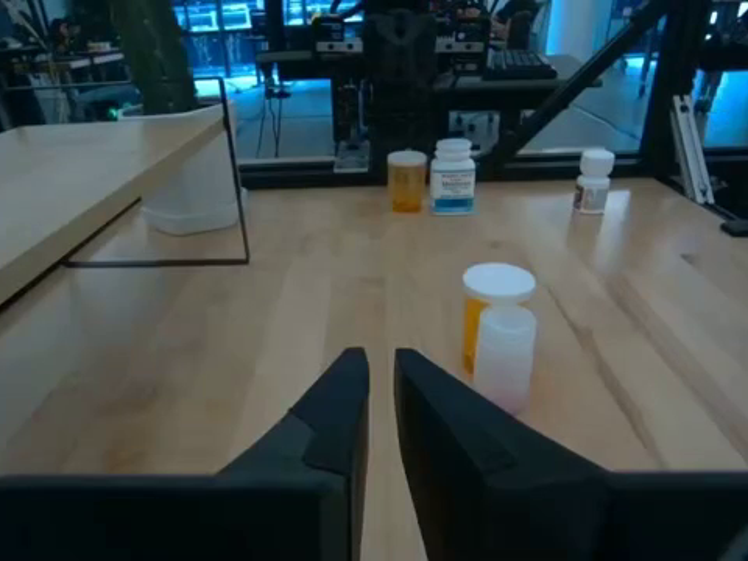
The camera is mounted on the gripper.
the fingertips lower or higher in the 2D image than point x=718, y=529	higher
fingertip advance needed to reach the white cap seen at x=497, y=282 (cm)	20
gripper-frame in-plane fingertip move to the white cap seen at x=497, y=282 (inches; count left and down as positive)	-4, 2
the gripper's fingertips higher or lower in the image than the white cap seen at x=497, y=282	lower
